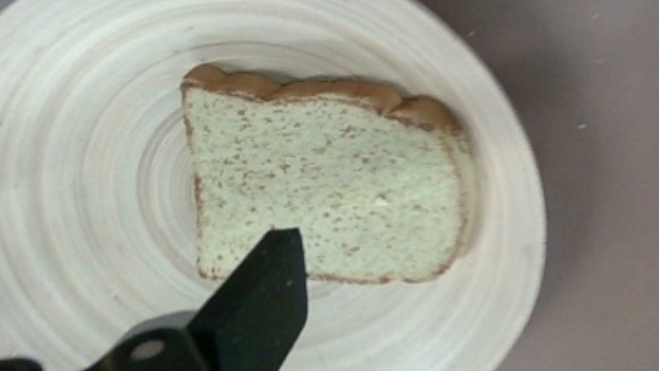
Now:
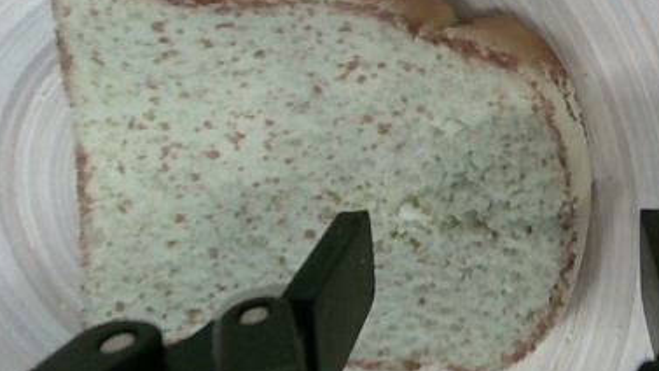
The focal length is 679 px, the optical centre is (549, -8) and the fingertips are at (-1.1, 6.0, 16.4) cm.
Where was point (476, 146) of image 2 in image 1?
[413, 168]
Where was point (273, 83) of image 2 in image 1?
[305, 139]
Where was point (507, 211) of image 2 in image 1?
[431, 199]
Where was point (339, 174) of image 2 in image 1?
[342, 183]
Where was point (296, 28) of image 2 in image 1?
[317, 112]
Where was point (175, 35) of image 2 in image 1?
[251, 116]
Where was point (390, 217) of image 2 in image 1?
[370, 205]
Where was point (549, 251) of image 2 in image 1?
[454, 218]
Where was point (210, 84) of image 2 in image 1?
[270, 140]
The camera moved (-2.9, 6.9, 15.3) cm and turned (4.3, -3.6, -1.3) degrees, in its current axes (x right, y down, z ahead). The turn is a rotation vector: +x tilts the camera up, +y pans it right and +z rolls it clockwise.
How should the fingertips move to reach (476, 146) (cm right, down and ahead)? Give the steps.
Same point in image 1: (413, 168)
Lens distortion: small
Without the rotation = (413, 168) rotated by (-4.3, 3.6, 1.3) degrees = (450, 219)
Disparity in y = 219 − 146 = 73 px
Pixels from centre = 219 − (-8) = 227 px
Depth = (focal length × move down − pixels from centre × move ahead) / disparity = (679 × 6.9 − 227 × 15.3) / 73 = (4685.1 − 3473.1) / 73 = 1212 / 73 = 16.6 cm
Right of the camera = (x − centre x) × depth / focal length = (476 − 549) × 16.6 / 679 = -1.8 cm
Down from the camera = (y − centre y) × depth / focal length = (146 − (-8)) × 16.6 / 679 = 3.8 cm
Offset = (right, down, depth) − fingertips = (-1.8, 3.8, 16.6) − (-1.1, 6.0, 16.4) = (-0.7, -2.2, 0.2) cm
Between the fingers? no
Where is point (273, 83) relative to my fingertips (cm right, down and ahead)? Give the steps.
Same point in image 1: (305, 139)
Lens distortion: small
Without the rotation = (305, 139) rotated by (-4.3, 3.6, 1.3) degrees = (344, 185)
Disparity in y = 185 − 83 = 102 px
Pixels from centre = 185 − (-8) = 193 px
Depth = (focal length × move down − pixels from centre × move ahead) / disparity = (679 × 6.9 − 193 × 15.3) / 102 = (4685.1 − 2952.9) / 102 = 1732.2 / 102 = 17.0 cm
Right of the camera = (x − centre x) × depth / focal length = (273 − 549) × 17.0 / 679 = -6.9 cm
Down from the camera = (y − centre y) × depth / focal length = (83 − (-8)) × 17.0 / 679 = 2.3 cm
Offset = (right, down, depth) − fingertips = (-6.9, 2.3, 17.0) − (-1.1, 6.0, 16.4) = (-5.8, -3.7, 0.6) cm
Between the fingers? no
